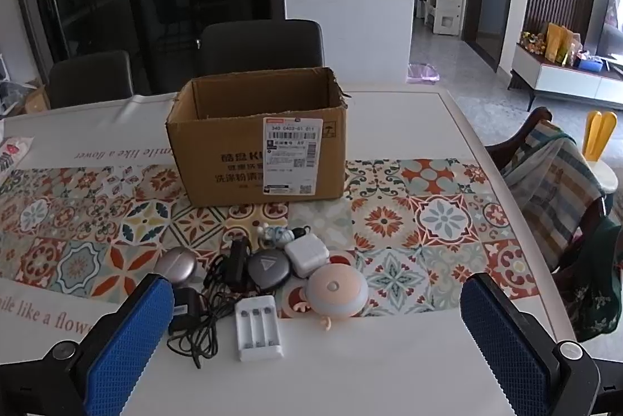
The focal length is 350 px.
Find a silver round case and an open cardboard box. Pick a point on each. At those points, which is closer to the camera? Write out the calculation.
Silver round case: pixel (179, 266), depth: about 40.1 cm
Open cardboard box: pixel (258, 141), depth: about 44.4 cm
Depths: 40.1 < 44.4
Closer: silver round case
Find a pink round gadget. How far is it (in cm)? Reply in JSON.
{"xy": [338, 290], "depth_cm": 36.8}
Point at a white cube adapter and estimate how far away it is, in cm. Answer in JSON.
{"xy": [305, 257], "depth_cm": 41.0}
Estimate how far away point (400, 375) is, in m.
0.319
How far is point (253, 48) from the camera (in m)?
0.943
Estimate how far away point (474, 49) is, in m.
3.176
